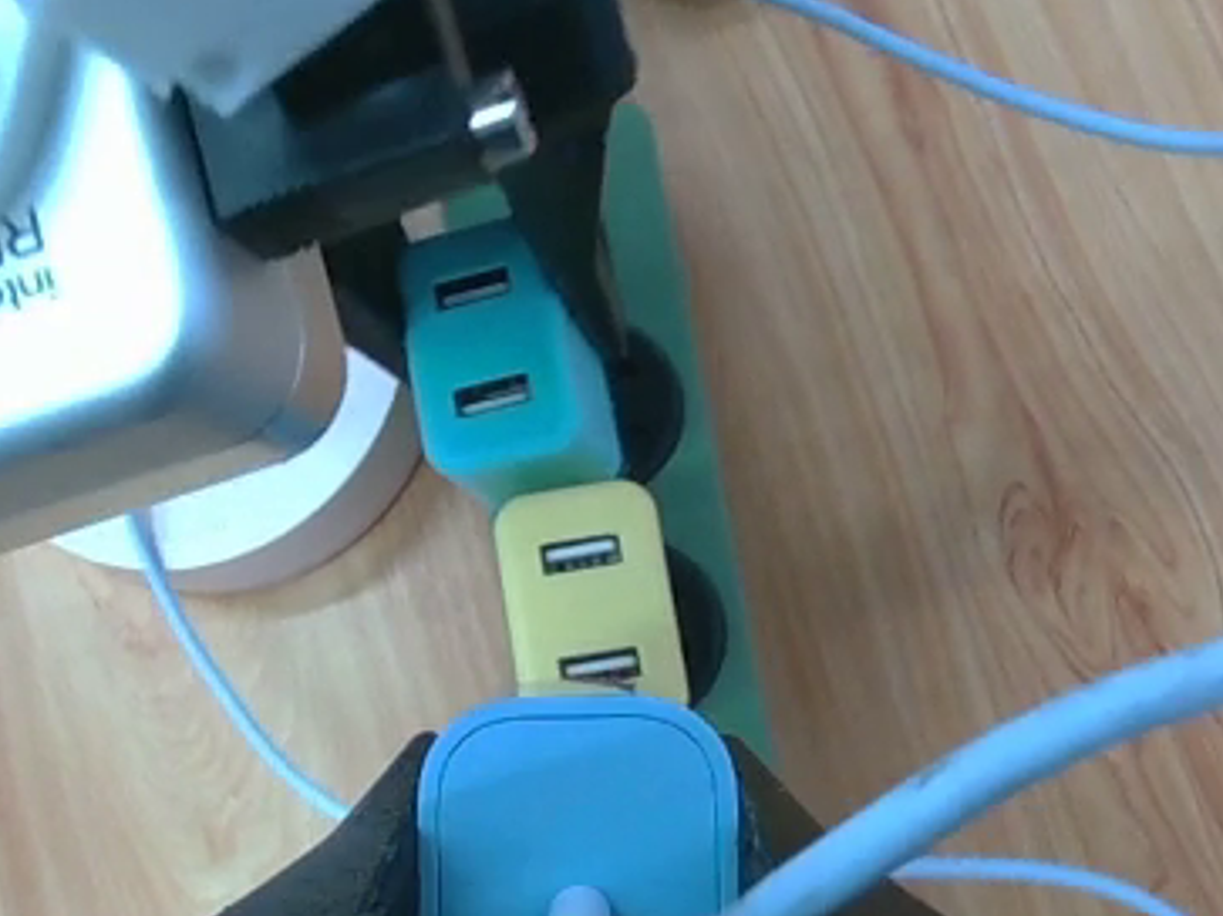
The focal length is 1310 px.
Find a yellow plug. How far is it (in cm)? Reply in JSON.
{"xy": [584, 564], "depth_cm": 20.5}
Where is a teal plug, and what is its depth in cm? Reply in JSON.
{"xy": [510, 378], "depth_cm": 20.5}
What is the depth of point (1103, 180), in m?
0.283
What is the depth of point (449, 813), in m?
0.109
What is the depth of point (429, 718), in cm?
28.3
